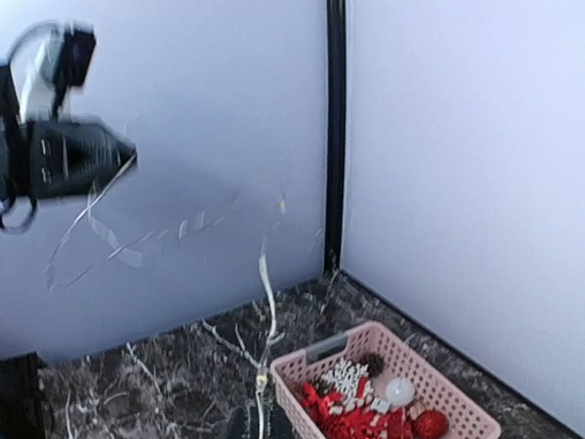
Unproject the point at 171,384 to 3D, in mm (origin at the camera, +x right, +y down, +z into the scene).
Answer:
(-204, 283, 612)

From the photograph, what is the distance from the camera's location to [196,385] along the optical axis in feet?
2.02

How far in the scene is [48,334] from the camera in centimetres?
64.2

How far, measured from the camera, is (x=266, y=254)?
2.910 feet

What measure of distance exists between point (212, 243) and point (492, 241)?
53.4 centimetres

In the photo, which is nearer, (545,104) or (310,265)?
(545,104)

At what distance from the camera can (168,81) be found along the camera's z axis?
2.058 feet

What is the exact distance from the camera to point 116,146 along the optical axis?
10.63 inches

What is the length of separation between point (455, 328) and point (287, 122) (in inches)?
21.07

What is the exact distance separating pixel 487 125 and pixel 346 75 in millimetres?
350

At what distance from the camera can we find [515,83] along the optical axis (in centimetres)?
50.6

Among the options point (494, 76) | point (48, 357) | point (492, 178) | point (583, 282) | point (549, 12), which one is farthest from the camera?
point (48, 357)

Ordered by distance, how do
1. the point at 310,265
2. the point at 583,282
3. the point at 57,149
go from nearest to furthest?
the point at 57,149
the point at 583,282
the point at 310,265

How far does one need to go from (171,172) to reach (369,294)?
0.52 metres

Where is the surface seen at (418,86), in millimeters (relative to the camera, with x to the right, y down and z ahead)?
(231, -238, 665)

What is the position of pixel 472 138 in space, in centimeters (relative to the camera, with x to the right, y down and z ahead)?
(30.0, -13.2, 60.0)

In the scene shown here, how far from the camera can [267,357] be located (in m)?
0.69

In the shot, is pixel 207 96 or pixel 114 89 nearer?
pixel 114 89

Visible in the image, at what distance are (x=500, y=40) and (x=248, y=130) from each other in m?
0.48

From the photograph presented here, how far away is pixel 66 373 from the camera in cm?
60.1

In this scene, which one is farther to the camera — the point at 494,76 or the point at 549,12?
the point at 494,76

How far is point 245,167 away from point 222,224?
0.405ft

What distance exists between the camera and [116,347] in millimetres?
682
